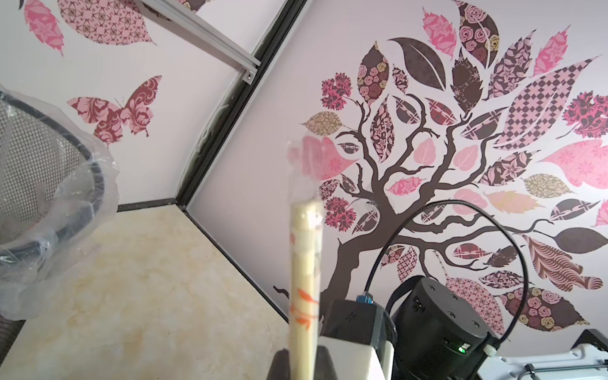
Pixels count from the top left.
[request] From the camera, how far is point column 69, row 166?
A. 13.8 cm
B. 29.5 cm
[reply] B
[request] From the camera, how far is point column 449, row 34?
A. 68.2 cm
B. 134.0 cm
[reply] A
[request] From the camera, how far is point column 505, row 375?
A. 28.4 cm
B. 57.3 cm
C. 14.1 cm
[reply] A
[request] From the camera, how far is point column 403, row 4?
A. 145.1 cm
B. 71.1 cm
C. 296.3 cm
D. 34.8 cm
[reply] B
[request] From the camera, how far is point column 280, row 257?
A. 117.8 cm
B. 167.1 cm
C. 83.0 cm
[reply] C
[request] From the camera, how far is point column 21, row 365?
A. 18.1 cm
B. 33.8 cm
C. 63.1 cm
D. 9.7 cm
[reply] B
